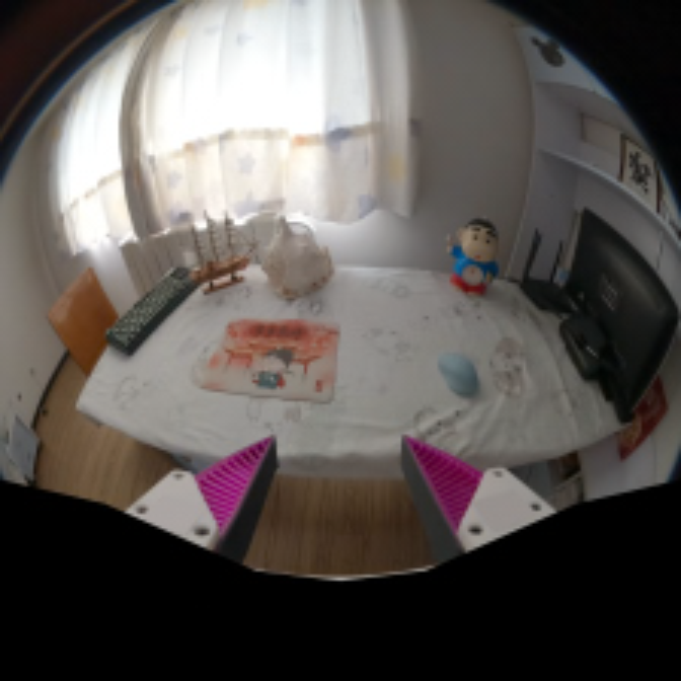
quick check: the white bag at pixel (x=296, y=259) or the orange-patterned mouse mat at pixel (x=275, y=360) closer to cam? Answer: The orange-patterned mouse mat sits closer.
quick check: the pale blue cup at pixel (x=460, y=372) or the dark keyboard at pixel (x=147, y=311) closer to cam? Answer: The pale blue cup sits closer.
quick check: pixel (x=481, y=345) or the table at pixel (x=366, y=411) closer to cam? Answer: The table at pixel (x=366, y=411) sits closer.
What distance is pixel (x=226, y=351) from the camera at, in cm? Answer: Estimated at 52.8 cm.
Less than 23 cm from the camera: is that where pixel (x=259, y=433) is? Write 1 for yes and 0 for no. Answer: 0
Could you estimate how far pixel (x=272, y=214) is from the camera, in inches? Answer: 34.2 in or so.
